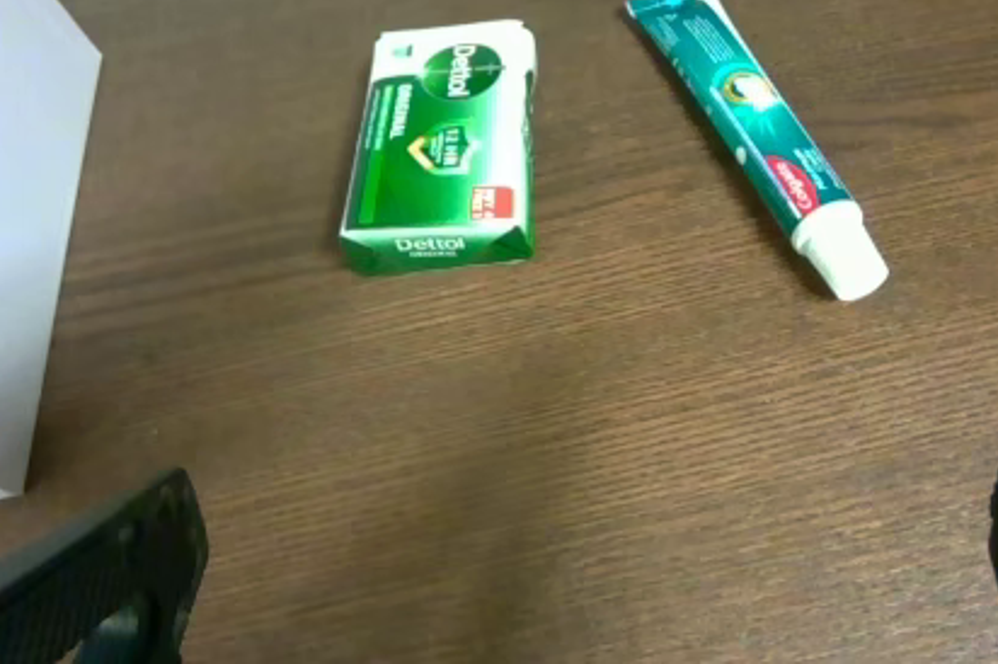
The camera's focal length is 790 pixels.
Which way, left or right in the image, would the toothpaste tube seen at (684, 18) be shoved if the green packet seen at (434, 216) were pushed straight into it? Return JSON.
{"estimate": "right"}
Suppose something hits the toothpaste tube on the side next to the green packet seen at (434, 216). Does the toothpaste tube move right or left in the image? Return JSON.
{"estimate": "right"}
